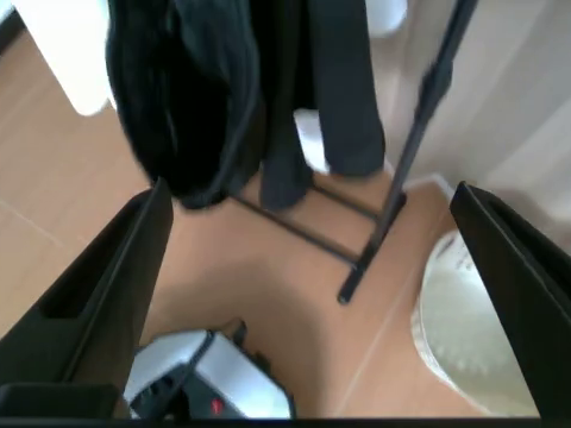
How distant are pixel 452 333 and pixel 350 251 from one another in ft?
1.222

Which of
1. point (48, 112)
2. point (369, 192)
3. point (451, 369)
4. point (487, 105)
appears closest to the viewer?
point (487, 105)

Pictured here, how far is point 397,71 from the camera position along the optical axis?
877 millimetres

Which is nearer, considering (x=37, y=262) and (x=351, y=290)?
(x=351, y=290)

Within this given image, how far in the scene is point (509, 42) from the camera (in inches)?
27.00

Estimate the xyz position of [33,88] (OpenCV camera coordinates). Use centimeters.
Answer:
(-106.5, -53.2, 162.8)

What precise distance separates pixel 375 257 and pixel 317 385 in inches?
16.43

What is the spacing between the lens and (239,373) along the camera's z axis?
905 millimetres

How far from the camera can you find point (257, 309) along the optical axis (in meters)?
1.199

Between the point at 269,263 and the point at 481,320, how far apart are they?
0.642m

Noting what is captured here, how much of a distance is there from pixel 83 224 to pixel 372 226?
100.8cm

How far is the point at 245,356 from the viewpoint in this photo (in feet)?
3.033

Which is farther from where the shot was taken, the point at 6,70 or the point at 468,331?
the point at 6,70

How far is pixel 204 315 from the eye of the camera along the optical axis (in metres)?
1.210

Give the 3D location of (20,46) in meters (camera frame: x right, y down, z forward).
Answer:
(-1.192, -0.753, 1.728)

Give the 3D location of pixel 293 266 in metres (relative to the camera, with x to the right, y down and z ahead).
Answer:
(0.027, 0.167, 1.232)

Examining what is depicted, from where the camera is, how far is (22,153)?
4.962ft

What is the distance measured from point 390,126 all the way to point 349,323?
588mm

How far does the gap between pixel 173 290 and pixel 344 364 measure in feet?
1.898

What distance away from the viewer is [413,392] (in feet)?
3.520

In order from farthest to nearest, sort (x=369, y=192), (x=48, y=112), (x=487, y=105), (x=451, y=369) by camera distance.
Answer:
(x=48, y=112), (x=369, y=192), (x=451, y=369), (x=487, y=105)

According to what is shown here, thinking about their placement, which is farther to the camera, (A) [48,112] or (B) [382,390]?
(A) [48,112]

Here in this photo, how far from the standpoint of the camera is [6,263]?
1347mm
